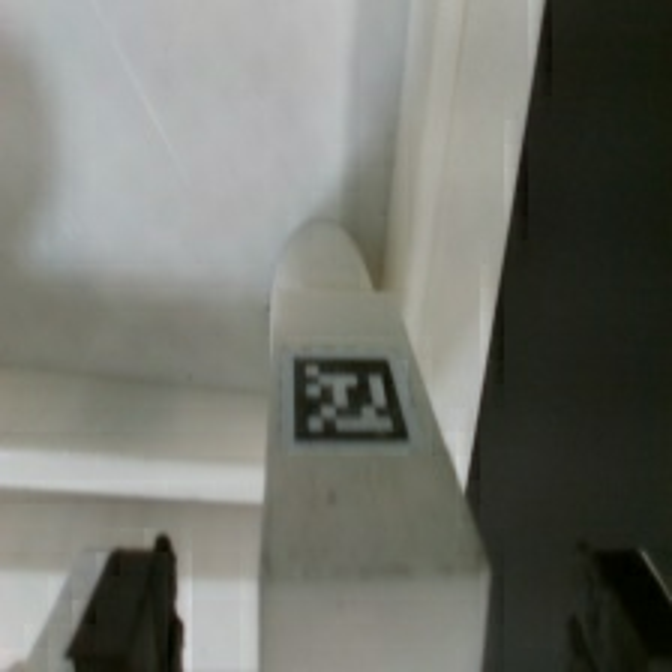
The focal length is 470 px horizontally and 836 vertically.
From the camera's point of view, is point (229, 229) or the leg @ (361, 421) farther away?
Point (229, 229) is farther.
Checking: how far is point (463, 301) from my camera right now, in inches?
I'd say 5.3 inches.
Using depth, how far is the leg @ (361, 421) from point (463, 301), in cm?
It comes to 5.8 centimeters.
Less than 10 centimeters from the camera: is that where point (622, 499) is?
No.
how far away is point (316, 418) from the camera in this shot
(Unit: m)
0.089 meters from the camera.
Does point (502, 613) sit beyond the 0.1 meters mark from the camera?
Yes.
